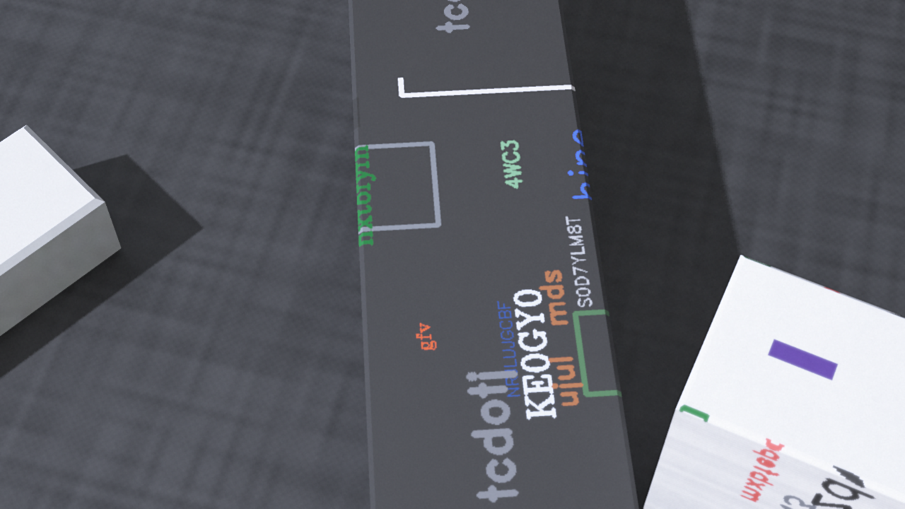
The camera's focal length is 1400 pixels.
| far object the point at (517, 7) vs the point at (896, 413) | The point at (517, 7) |
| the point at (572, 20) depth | 12.6 inches |
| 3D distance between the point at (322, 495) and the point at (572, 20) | 5.0 inches |
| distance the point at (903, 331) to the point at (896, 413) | 0.5 inches |
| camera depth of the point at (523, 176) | 10.0 inches |
